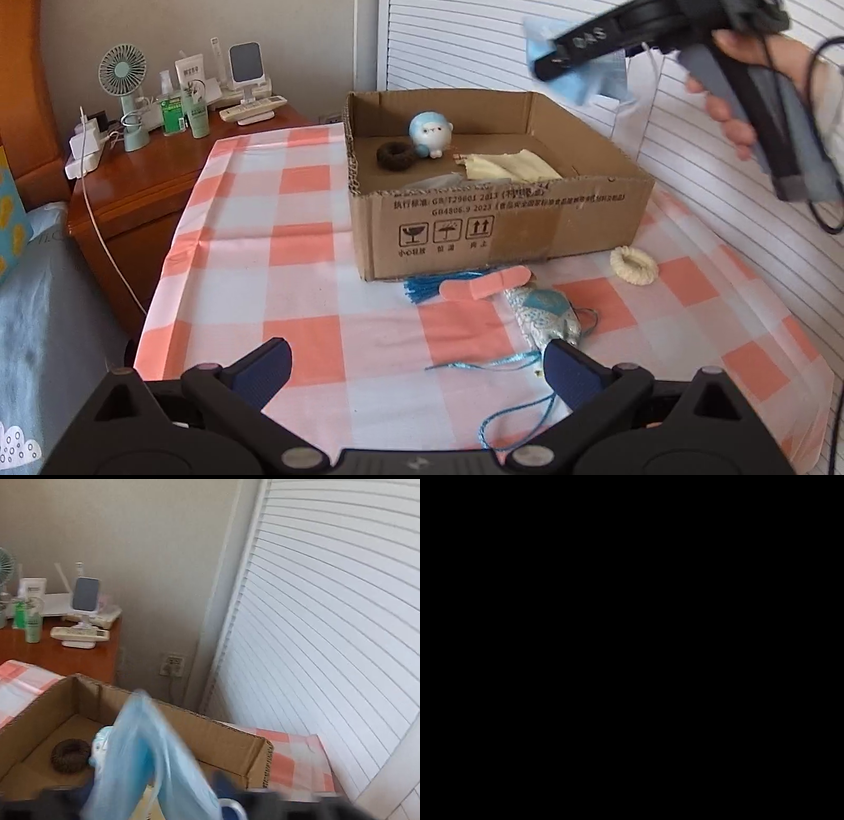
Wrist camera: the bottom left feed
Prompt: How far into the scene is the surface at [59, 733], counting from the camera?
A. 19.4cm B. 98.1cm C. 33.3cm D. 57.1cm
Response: C

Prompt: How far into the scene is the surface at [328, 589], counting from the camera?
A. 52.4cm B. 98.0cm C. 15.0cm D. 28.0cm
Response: A

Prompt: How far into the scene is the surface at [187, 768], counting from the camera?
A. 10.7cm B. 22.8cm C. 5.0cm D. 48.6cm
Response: A

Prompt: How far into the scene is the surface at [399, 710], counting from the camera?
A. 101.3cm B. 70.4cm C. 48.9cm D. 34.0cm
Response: D

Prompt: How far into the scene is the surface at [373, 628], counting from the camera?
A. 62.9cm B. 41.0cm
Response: B

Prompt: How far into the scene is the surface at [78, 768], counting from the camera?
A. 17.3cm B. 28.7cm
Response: B

